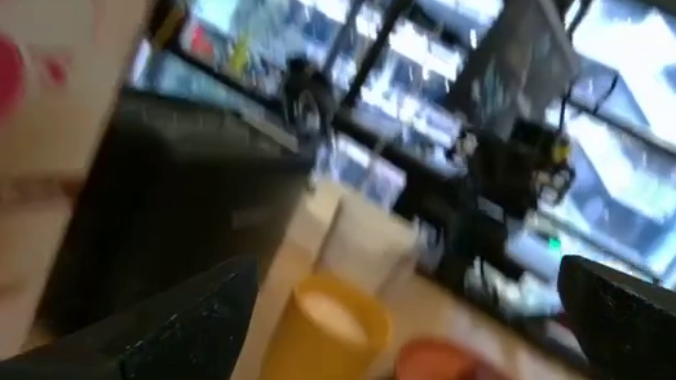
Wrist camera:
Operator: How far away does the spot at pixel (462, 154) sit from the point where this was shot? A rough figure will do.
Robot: 63 cm.
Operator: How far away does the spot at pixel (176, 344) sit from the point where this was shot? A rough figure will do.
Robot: 7 cm.
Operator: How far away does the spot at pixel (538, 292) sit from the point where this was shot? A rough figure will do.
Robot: 87 cm.
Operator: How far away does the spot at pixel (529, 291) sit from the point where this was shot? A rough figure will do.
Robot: 86 cm.
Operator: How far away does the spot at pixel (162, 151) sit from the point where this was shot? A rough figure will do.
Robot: 26 cm.
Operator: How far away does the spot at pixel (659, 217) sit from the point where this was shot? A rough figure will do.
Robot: 297 cm.
